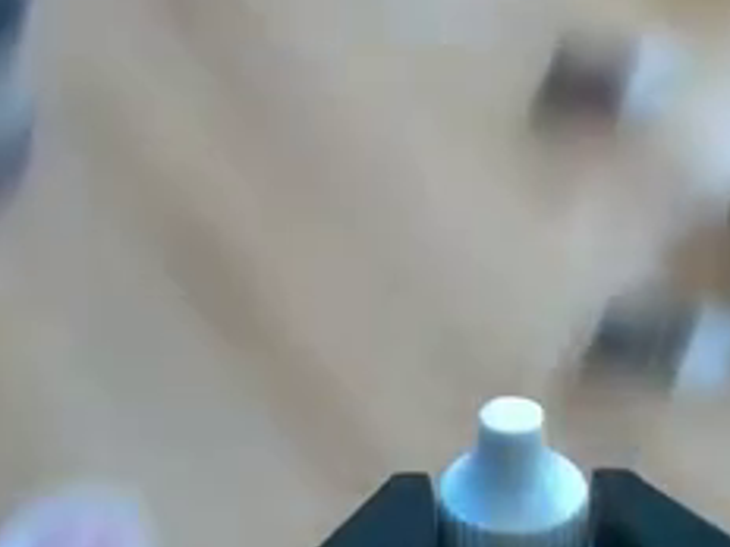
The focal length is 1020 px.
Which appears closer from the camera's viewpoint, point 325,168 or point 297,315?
point 297,315

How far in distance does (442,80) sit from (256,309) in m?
0.108

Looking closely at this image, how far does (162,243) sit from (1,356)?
5.4cm

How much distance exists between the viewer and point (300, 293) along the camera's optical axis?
301 mm

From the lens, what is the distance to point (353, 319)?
30.3 centimetres

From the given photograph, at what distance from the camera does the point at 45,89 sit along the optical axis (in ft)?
1.006

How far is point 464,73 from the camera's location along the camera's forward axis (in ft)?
1.157

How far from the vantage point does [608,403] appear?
1.029 ft

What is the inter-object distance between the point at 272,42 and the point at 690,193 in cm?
15.3

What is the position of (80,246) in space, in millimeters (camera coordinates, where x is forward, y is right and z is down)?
(289, -78, -7)

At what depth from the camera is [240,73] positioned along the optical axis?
32.8 centimetres

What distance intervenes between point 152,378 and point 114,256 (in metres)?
0.037

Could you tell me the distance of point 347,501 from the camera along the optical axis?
0.278m

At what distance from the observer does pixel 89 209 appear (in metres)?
0.295

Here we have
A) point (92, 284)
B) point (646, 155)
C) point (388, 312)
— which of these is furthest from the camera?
point (646, 155)

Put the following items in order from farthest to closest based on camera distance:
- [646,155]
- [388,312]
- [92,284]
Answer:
[646,155] > [388,312] > [92,284]

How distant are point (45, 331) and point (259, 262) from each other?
6.2 centimetres

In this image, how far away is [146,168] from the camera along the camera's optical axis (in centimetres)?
30.5

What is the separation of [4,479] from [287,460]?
0.236 feet

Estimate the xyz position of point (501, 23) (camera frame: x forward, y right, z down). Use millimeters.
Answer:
(367, 49, -88)

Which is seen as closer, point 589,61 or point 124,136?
point 124,136

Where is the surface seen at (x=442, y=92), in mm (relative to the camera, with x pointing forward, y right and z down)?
(347, 26, -60)
